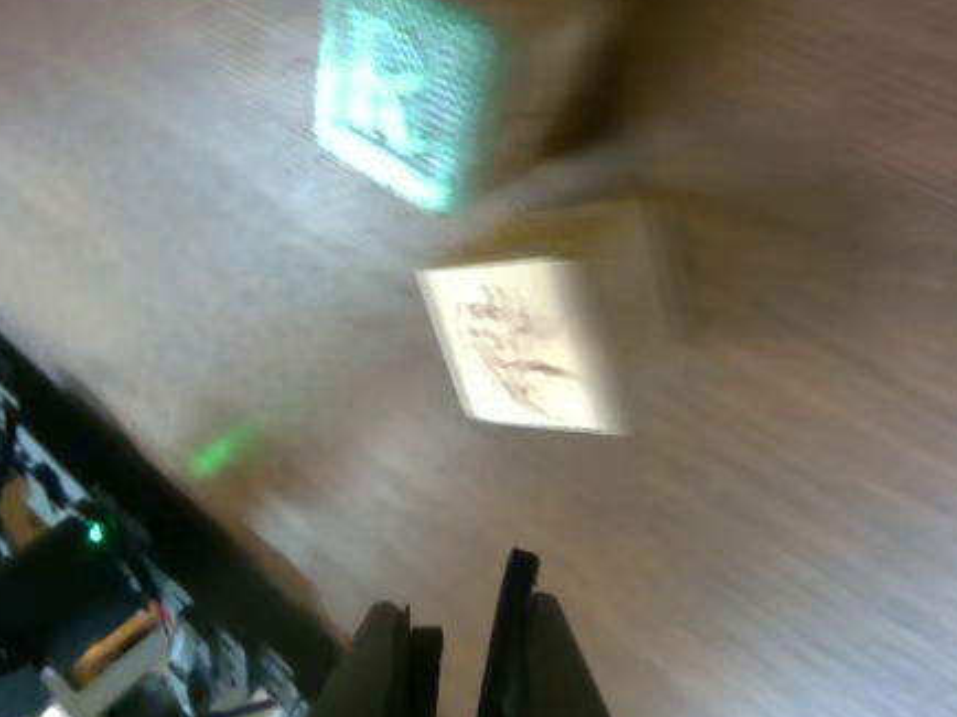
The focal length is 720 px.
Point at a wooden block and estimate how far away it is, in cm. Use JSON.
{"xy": [455, 69], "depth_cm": 10.2}
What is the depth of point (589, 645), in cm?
20.2
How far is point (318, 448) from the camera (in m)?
0.249
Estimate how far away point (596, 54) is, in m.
0.119
